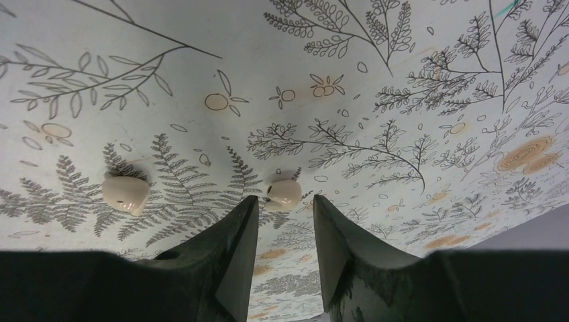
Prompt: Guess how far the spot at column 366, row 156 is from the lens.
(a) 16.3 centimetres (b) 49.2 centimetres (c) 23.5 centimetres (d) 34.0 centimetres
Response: a

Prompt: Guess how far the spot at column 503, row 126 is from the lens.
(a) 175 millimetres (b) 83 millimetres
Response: a

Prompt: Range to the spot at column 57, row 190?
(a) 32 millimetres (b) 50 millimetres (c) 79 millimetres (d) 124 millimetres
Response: d

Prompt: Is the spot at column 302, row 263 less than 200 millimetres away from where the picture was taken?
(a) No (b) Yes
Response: a

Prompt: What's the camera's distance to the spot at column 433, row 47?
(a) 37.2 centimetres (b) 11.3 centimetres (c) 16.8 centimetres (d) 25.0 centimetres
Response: b

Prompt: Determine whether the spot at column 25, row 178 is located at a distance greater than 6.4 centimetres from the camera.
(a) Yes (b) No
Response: a

